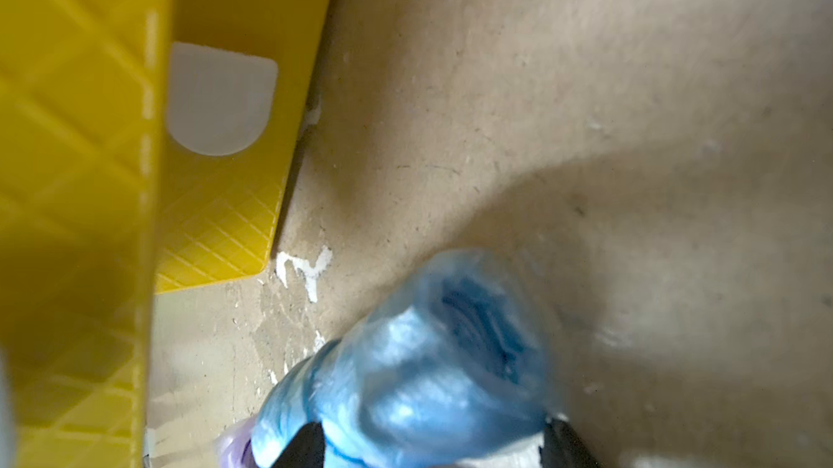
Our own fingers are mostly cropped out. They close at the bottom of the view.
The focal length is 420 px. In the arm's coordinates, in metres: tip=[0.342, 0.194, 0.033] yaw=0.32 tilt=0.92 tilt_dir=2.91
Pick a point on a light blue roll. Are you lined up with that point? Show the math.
Light blue roll: pixel (426, 390)
Spot straight below the gripper: (432, 445)
Gap right in the image: about 0.002 m
Gap up in the image: about 0.014 m
Image right, in the arm's axes = (cos(yaw), sin(yaw)) = (cos(0.32), sin(0.32)) = (0.949, 0.315)
Image up, in the arm's axes = (-sin(yaw), cos(yaw)) = (-0.315, 0.949)
Move = gap right * image right + gap up * image up = 0.002 * (0.949, 0.315) + 0.014 * (-0.315, 0.949) = (-0.003, 0.014) m
Target = tip + move = (0.342, 0.194) + (-0.003, 0.014) = (0.339, 0.208) m
Length of the move = sqrt((-0.003)^2 + 0.014^2) = 0.014 m
Lined up (within 0.02 m)? 0.014 < 0.02, so yes
